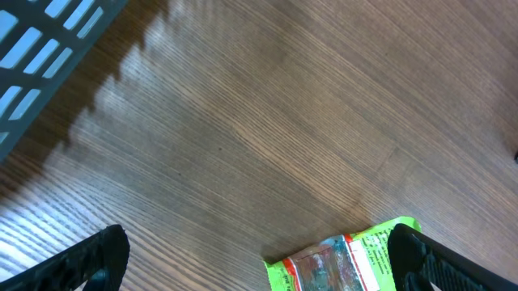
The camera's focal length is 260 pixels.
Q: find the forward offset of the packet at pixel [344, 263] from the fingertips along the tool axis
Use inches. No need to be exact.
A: ~5 inches
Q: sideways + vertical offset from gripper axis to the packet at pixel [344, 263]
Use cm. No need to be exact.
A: Right 9 centimetres; down 16 centimetres
